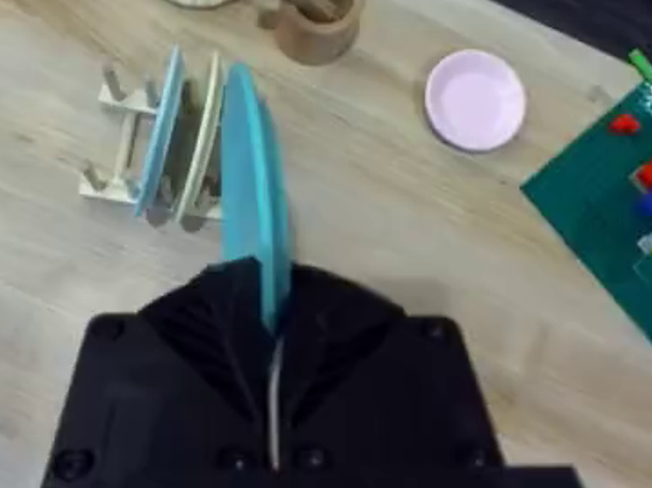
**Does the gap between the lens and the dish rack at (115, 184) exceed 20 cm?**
yes

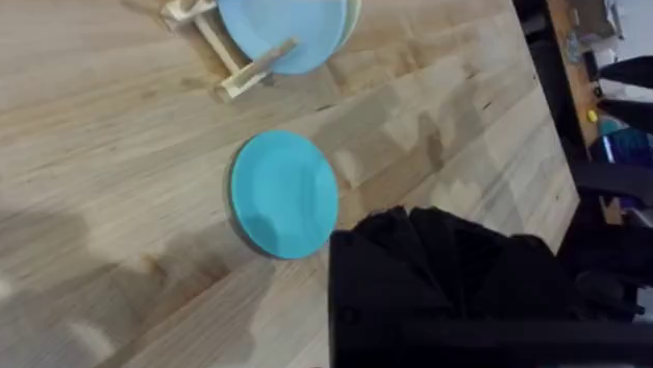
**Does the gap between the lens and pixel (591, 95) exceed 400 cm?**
no

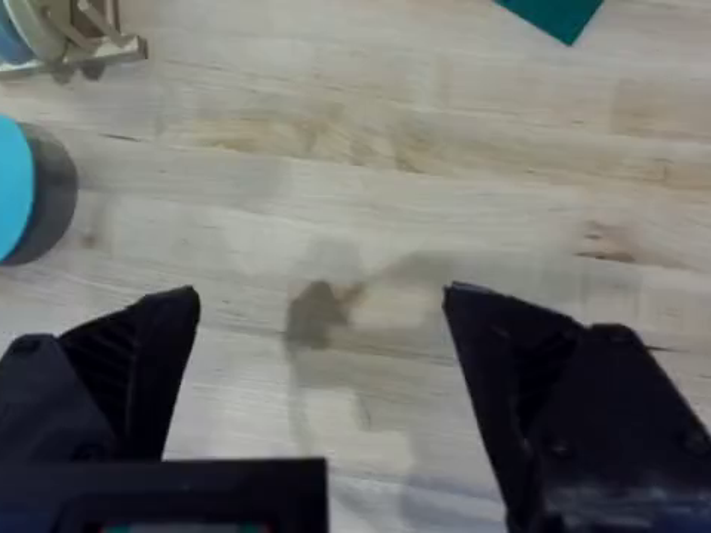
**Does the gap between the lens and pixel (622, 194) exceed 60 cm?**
no

